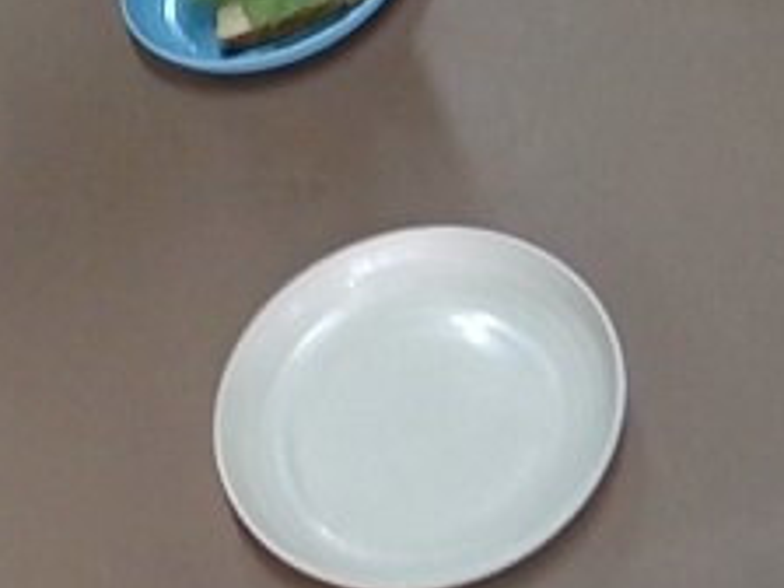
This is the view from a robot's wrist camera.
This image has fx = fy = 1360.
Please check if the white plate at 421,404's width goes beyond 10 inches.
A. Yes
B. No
B
